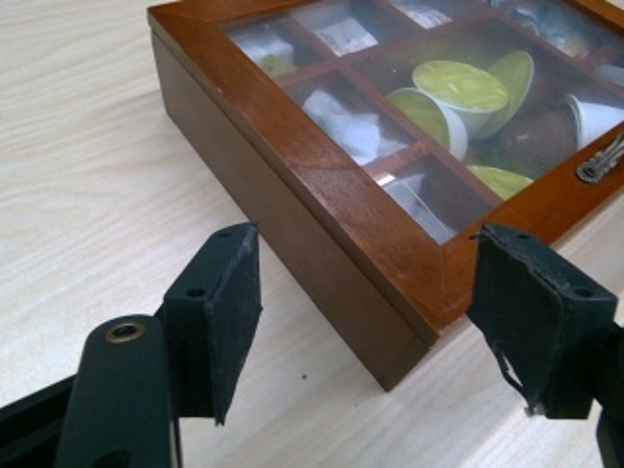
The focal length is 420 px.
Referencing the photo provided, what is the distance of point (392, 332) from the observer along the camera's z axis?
0.14m

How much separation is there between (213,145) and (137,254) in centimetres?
6.0

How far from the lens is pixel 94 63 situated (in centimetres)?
26.6

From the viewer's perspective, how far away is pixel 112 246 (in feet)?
0.63

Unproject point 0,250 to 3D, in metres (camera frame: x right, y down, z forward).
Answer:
(-0.132, 0.007, 0.185)

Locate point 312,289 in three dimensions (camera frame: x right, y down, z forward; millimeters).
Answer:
(1, 24, 180)

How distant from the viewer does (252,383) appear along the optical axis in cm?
16.4

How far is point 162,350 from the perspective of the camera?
0.07 metres

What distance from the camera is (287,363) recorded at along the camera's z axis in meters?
0.17

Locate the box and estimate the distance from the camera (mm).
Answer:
(330, 195), 145 mm

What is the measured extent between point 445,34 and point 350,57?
70 millimetres

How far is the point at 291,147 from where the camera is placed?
6.19 inches

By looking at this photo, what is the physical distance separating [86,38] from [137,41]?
3.1 cm

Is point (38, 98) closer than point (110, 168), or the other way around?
point (110, 168)

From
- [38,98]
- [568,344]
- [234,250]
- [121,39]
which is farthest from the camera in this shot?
[121,39]

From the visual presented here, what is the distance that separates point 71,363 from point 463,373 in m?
0.15

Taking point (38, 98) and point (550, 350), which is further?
point (38, 98)

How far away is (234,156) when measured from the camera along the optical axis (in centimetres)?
18.7
